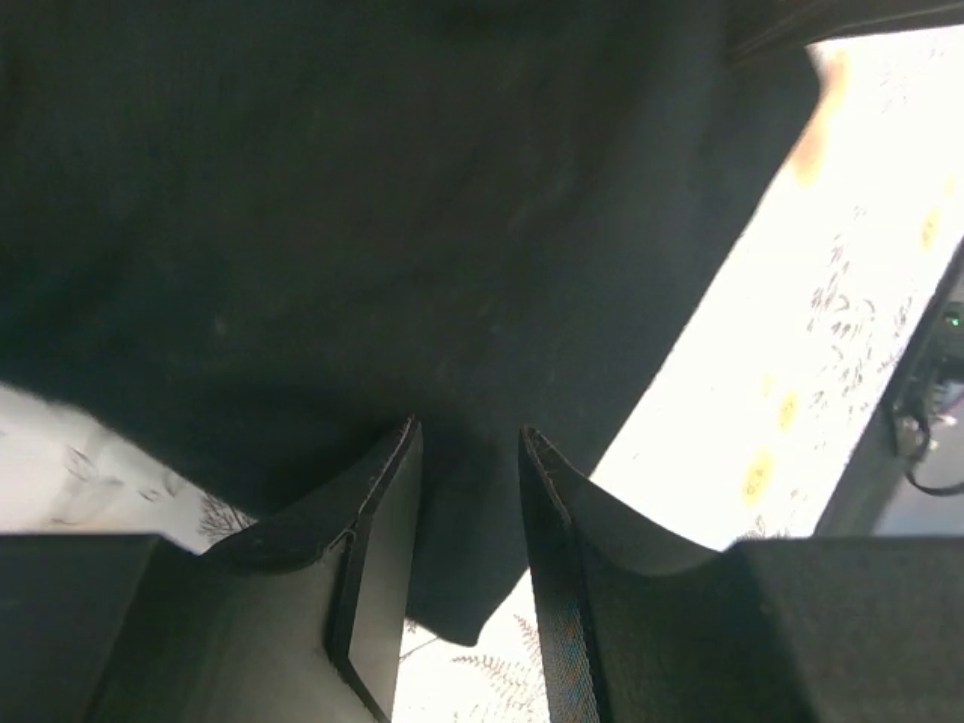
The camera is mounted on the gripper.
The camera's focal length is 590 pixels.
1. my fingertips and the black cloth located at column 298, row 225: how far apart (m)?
0.064
